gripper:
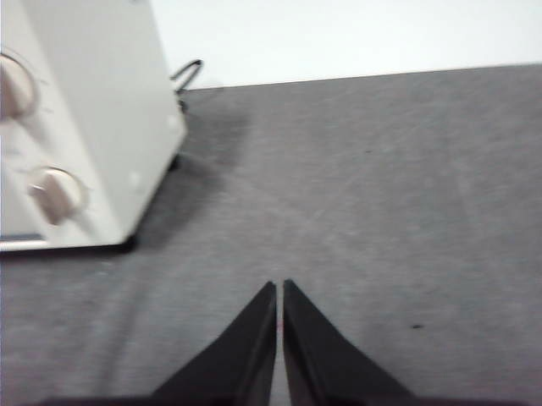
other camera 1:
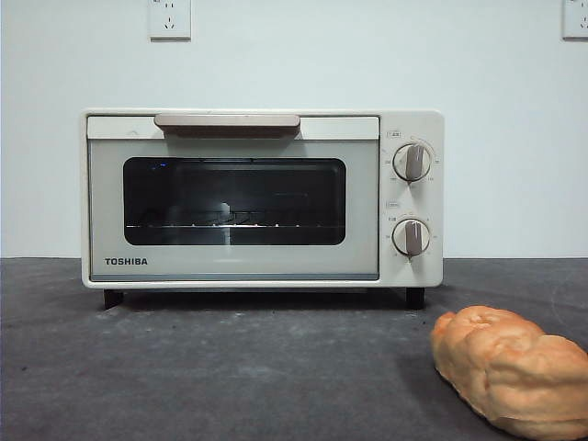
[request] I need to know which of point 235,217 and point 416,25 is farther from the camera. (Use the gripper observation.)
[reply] Point 416,25.
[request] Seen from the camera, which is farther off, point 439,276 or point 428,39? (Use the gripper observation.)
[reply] Point 428,39.
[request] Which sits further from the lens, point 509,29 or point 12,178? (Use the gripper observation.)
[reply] Point 509,29.
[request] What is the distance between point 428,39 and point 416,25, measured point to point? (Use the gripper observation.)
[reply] Roughly 3.2 cm.
